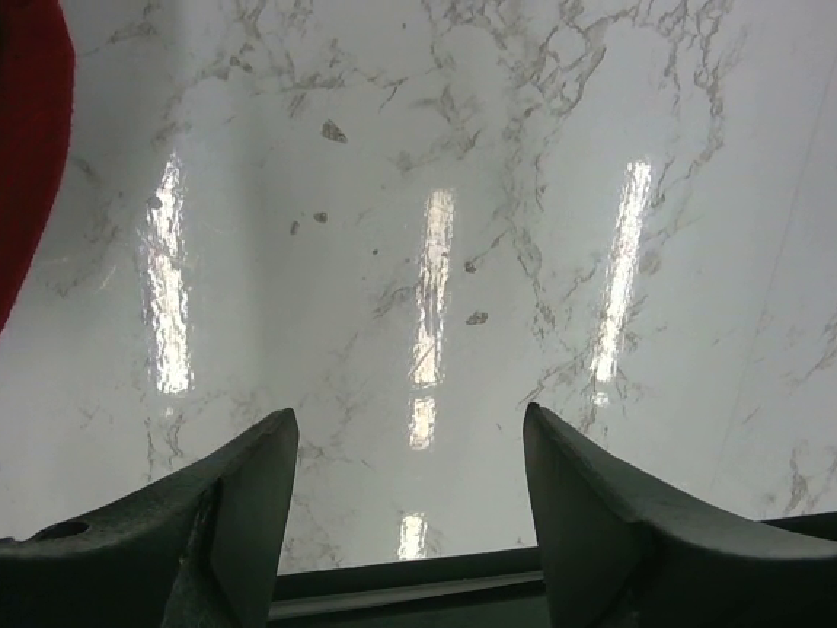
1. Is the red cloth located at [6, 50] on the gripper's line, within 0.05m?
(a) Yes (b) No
(b) No
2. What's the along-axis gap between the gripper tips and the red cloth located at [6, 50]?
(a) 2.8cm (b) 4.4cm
(b) 4.4cm
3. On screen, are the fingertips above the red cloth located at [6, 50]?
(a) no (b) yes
(a) no
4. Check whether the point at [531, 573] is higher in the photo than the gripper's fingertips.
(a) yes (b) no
(b) no
